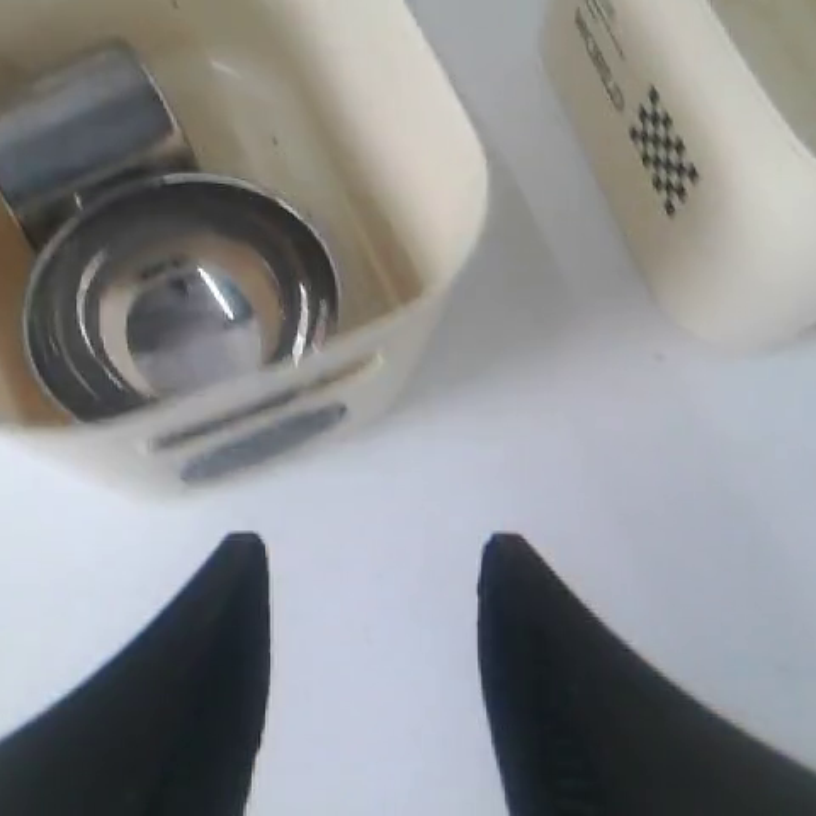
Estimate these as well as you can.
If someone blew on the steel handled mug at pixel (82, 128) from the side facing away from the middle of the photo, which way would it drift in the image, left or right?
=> Right
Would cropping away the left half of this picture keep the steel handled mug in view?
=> No
